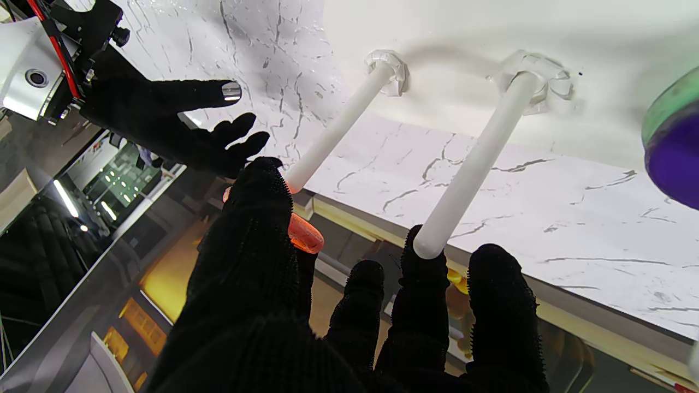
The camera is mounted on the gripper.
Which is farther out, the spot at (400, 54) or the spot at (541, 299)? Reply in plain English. Of the spot at (400, 54) and the spot at (541, 299), the camera is farther from the spot at (541, 299).
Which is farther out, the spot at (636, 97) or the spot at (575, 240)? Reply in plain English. Of the spot at (636, 97) and the spot at (575, 240), the camera is farther from the spot at (575, 240).
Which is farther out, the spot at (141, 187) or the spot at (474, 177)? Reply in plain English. Of the spot at (141, 187) and the spot at (474, 177), the camera is farther from the spot at (141, 187).
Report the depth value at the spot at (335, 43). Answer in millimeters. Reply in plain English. From the viewpoint of this photo, the spot at (335, 43) is 173 mm away.
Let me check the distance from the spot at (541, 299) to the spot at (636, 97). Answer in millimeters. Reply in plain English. The distance from the spot at (541, 299) to the spot at (636, 97) is 536 mm.
